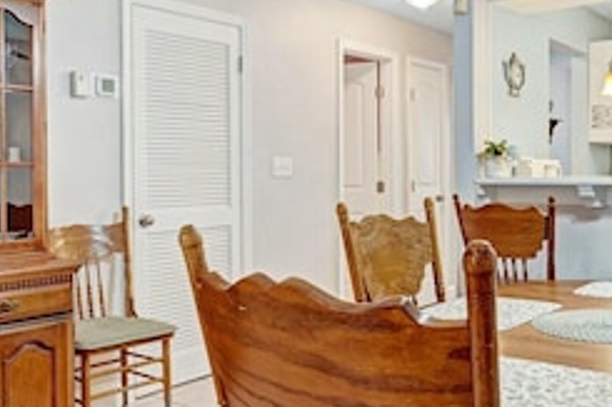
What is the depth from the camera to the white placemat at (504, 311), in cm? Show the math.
Edge pixels: (420, 310), (557, 309)
Actual size across the line of sight ~ 36.8 cm
Apparent size = sqrt((557 - 420)**2 + (310 - 309)**2) = 137 px
Focal length ~ 710 px
Distance = focal length * actual size / apparent size = 710 * 36.8 / 137 = 190.7 cm
